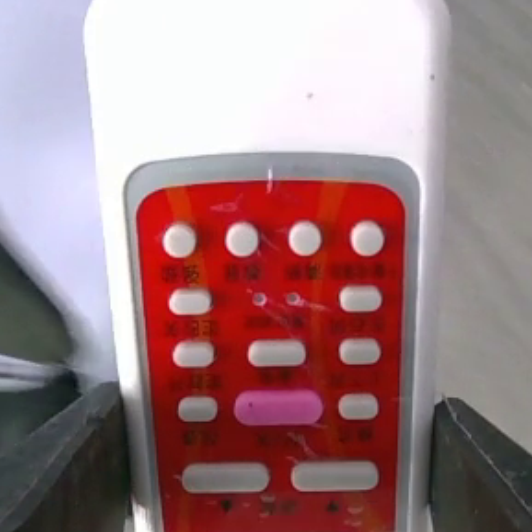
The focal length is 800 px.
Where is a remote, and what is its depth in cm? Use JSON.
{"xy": [264, 61], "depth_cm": 11.3}
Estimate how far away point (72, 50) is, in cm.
63.7
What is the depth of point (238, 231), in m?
0.121
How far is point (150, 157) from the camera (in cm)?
11.8
